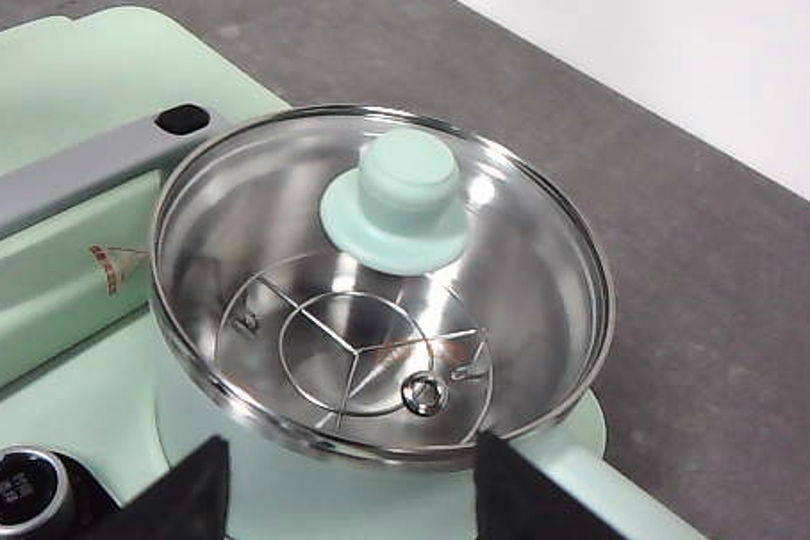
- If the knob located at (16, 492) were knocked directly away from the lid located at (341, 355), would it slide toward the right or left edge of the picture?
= left
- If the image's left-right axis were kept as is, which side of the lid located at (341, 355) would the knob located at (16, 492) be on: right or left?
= left
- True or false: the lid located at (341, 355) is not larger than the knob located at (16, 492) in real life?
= false
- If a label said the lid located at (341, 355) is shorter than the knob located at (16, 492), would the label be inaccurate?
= yes
